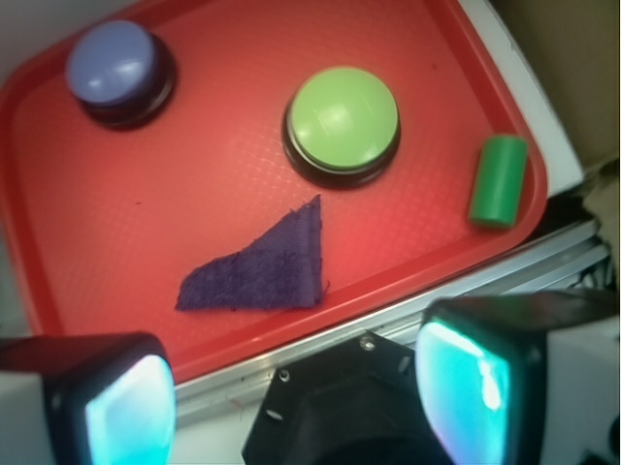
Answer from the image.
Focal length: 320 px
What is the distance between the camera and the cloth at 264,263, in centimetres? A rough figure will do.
approximately 23 centimetres

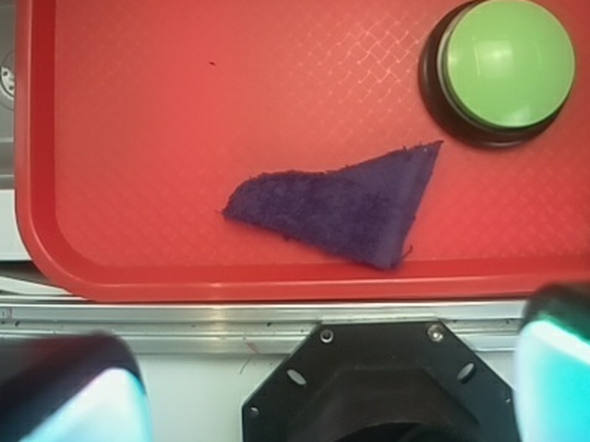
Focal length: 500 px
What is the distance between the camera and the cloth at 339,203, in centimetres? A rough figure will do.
approximately 28 centimetres

